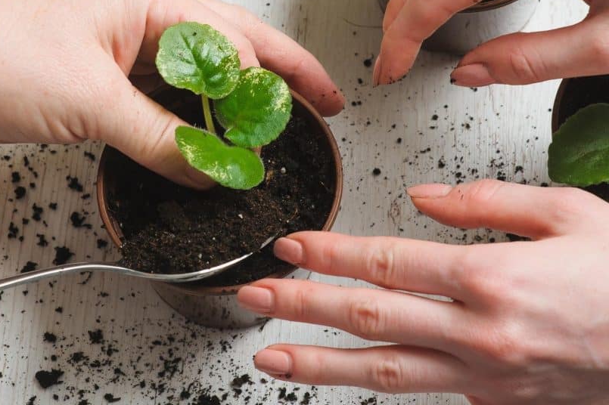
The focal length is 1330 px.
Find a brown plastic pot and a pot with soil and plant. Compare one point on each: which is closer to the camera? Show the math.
Brown plastic pot: pixel (480, 12), depth ≈ 49.2 cm
Pot with soil and plant: pixel (243, 168), depth ≈ 42.8 cm
Compare the depths: 42.8 < 49.2
Closer to the camera: pot with soil and plant
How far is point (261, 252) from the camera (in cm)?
47.1
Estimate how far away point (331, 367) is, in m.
0.442
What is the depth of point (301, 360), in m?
0.445
